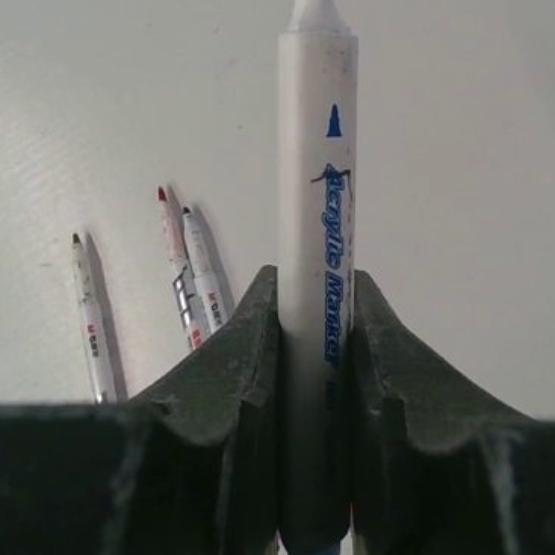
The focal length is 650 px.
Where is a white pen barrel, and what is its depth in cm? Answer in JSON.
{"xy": [318, 55], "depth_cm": 9.5}
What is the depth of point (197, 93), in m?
0.306
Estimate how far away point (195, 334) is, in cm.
29.7
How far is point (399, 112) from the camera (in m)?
0.293
